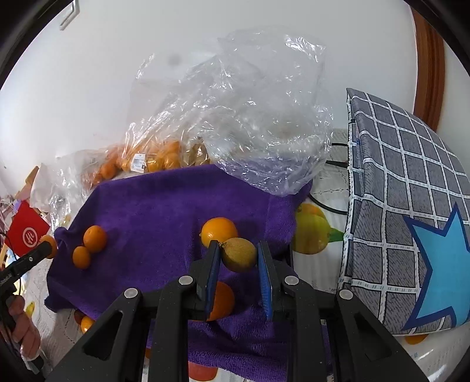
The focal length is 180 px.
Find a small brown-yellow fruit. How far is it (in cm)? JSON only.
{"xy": [238, 252], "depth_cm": 11.0}
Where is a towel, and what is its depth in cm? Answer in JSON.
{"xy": [152, 217], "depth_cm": 22.8}
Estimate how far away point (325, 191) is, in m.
0.207
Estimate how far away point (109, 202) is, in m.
0.264
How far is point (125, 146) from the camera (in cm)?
34.9
